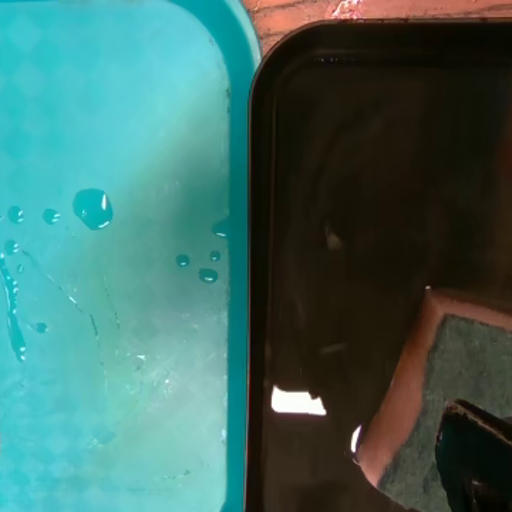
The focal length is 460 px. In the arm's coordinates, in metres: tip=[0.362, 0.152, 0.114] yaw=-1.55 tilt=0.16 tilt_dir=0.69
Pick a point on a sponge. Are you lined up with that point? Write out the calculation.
Sponge: pixel (481, 357)
Where the gripper would land: (241, 253)
Gap right in the picture ≈ 0.097 m
Gap up in the picture ≈ -0.032 m
Picture right, in the arm's axes = (cos(yaw), sin(yaw)) = (cos(-1.55), sin(-1.55)) = (0.021, -1.000)
Picture up, in the arm's axes = (-sin(yaw), cos(yaw)) = (1.000, 0.021)
Move = gap right · picture right + gap up · picture up = 0.097 · (0.021, -1.000) + (-0.032) · (1.000, 0.021) = (-0.030, -0.098) m
Target = tip + move = (0.362, 0.152) + (-0.030, -0.098) = (0.332, 0.054) m
Length of the move = √((-0.030)² + (-0.098)²) = 0.102 m
Lined up (within 0.02 m)? 0.102 ≥ 0.02, so no
